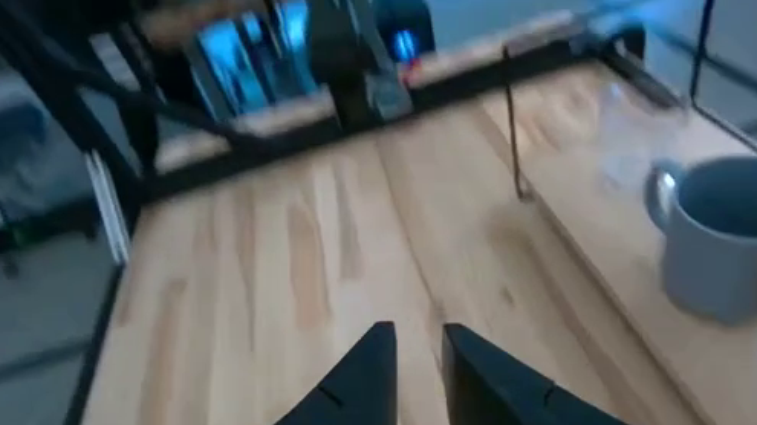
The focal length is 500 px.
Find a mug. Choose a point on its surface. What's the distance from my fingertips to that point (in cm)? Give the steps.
Where the fingertips would meet: pixel (433, 344), depth ~ 10.9 cm
Mug: pixel (740, 220), depth ~ 36.7 cm
Forward = object depth - fingertip depth = 36.7 - 10.9 = 25.8 cm
Right of the fingertips ~ 25.4 cm
Down from the fingertips ~ -4.7 cm
Total distance = sqrt(forward**2 + right**2 + down**2) = sqrt(25.8**2 + 25.4**2 + (-4.7)**2) = 36.5 cm
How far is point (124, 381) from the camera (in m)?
0.528
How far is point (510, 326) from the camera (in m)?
0.457
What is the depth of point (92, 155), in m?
0.684
